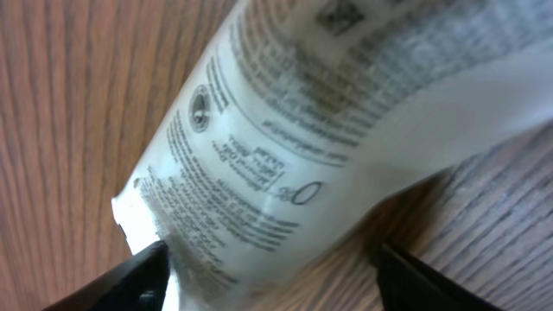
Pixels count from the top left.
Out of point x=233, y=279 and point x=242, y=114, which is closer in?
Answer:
point x=242, y=114
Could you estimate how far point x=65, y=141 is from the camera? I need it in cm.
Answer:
12.1 cm
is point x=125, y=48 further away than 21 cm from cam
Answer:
no
